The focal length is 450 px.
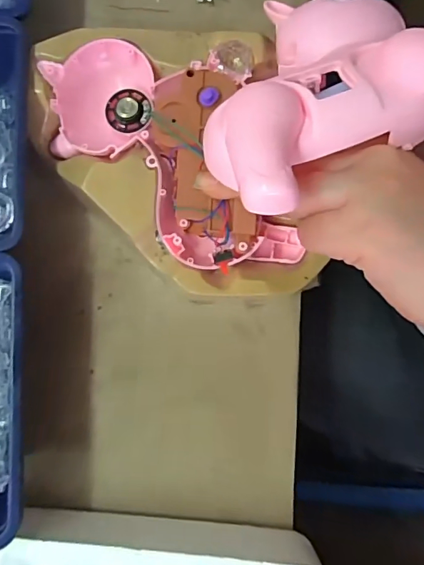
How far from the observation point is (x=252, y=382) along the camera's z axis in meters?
0.309

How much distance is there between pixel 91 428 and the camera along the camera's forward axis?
0.295 meters

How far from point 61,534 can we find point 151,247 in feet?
0.512

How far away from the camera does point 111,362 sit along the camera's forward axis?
0.298m

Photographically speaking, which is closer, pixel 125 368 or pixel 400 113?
pixel 400 113

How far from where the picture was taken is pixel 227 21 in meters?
0.302

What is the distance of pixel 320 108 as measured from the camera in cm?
18.4

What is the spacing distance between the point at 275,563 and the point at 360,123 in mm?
217

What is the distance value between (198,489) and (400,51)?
0.861ft

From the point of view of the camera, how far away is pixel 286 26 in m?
0.240

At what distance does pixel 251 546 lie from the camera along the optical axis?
10.77 inches

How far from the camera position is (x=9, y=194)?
10.18 inches

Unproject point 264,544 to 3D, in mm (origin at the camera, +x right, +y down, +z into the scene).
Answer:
(24, 132, 277)

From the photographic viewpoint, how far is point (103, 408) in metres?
0.296

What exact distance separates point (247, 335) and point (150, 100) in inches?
6.41

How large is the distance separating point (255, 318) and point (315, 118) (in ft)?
0.507

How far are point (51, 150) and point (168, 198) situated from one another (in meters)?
0.088

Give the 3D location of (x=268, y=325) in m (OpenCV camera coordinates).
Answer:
(0.034, 0.022, 0.312)

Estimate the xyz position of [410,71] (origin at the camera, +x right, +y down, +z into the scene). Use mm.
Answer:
(84, -93, 189)
